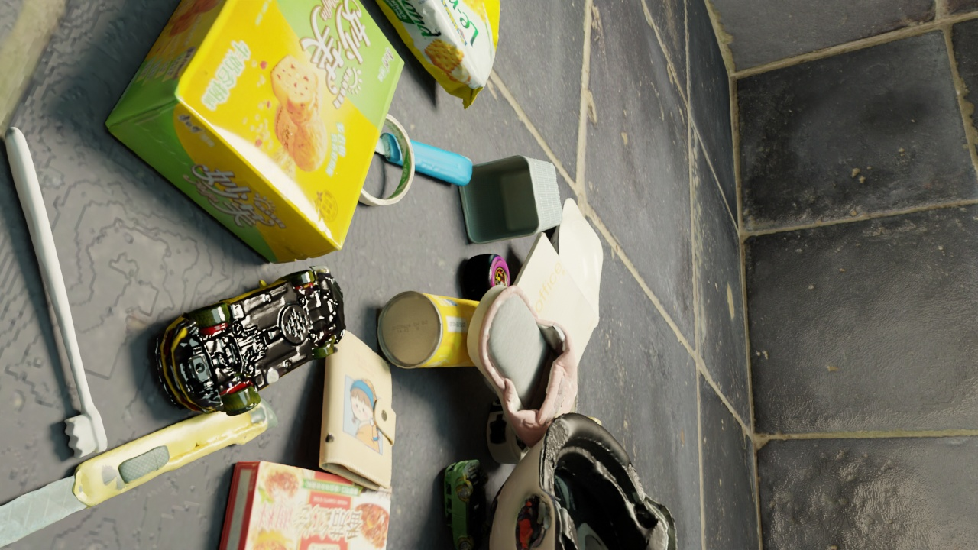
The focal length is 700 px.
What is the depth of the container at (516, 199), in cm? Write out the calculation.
Edge pixels: (461, 206), (558, 188)
Physical span: about 11.8 cm
Apparent span = sqrt((558 - 461)^2 + (206 - 188)^2) = 99 px
Depth = focal length * physical span / apparent span = 700 * 11.8 / 99 = 83.4 cm
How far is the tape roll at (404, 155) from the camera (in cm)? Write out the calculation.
Edge pixels: (394, 117), (364, 205)
Physical span: about 8.5 cm
Apparent span = sqrt((394 - 364)^2 + (205 - 117)^2) = 93 px
Depth = focal length * physical span / apparent span = 700 * 8.5 / 93 = 64.0 cm
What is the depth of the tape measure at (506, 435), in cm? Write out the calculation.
Edge pixels: (491, 405), (523, 456)
Physical span: about 7.0 cm
Apparent span = sqrt((523 - 491)^2 + (456 - 405)^2) = 60 px
Depth = focal length * physical span / apparent span = 700 * 7.0 / 60 = 81.7 cm
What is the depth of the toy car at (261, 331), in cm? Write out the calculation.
Edge pixels: (161, 384), (344, 308)
Physical span: about 13.8 cm
Apparent span = sqrt((344 - 161)^2 + (384 - 308)^2) = 198 px
Depth = focal length * physical span / apparent span = 700 * 13.8 / 198 = 48.8 cm
